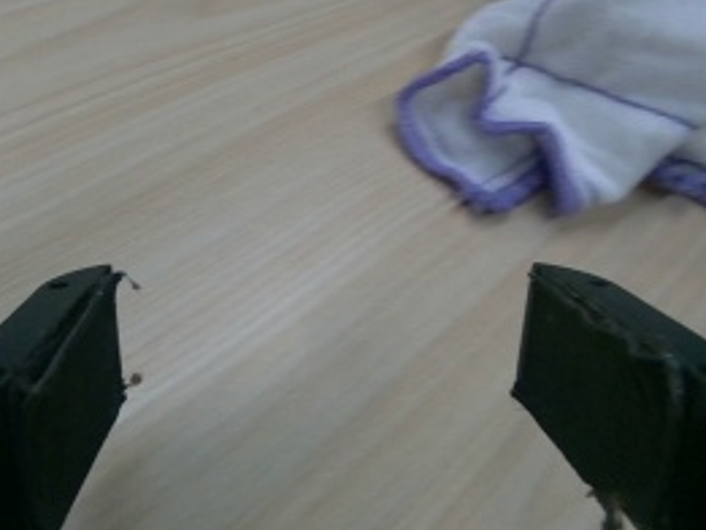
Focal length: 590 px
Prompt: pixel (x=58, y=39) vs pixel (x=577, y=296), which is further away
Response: Pixel (x=58, y=39)

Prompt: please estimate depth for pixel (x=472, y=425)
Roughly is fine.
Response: 0.14 m

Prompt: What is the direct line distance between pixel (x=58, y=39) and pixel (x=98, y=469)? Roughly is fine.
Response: 0.13 m

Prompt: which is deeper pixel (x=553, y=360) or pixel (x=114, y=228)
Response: Pixel (x=114, y=228)

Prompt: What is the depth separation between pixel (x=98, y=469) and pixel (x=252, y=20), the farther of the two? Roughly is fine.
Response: 0.09 m

